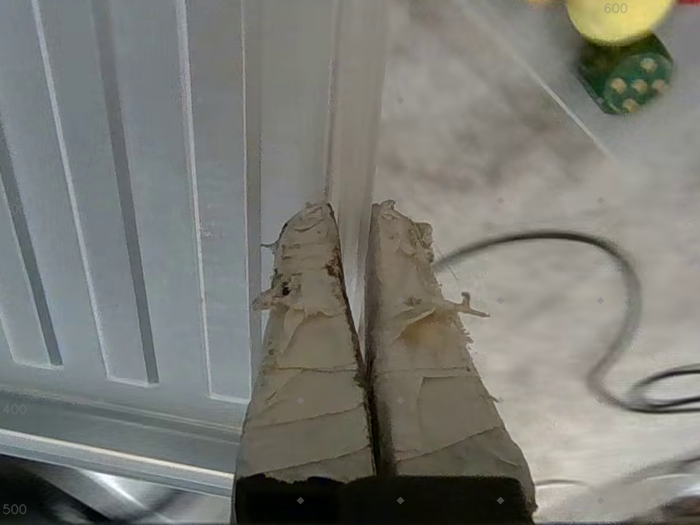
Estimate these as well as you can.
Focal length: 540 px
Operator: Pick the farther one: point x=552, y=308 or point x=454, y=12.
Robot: Point x=552, y=308
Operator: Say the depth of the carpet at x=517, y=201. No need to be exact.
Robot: 20 inches
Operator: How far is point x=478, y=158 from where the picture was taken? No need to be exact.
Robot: 19 inches
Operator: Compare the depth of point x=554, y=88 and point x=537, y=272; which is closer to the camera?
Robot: Point x=554, y=88
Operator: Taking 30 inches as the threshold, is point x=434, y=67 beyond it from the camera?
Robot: No
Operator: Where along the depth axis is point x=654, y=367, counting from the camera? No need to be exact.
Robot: 27 inches
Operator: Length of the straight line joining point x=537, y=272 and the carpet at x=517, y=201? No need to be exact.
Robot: 4 inches
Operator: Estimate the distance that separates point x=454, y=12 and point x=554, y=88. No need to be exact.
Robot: 4 inches
